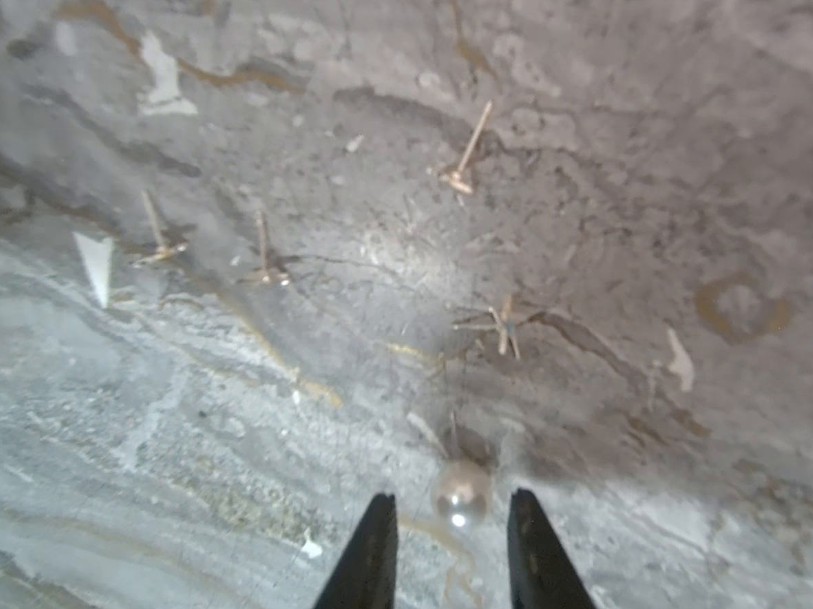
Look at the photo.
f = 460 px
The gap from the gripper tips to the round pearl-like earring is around 0.009 metres.
